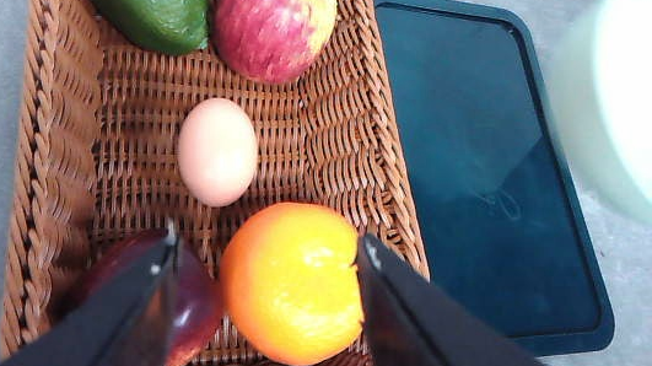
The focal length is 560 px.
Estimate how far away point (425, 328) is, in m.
0.086
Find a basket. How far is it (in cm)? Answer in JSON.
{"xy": [52, 133], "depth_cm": 25.5}
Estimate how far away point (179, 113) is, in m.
0.336
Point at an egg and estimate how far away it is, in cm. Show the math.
Position in the image: (219, 152)
Opposite edges: (217, 98), (217, 206)
Apparent size = 206 − 98 = 108 px
Actual size ≈ 5.8 cm
Depth = focal length × actual size ÷ apparent size = 560 × 5.8 ÷ 108 = 30.1 cm
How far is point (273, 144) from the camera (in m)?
0.349
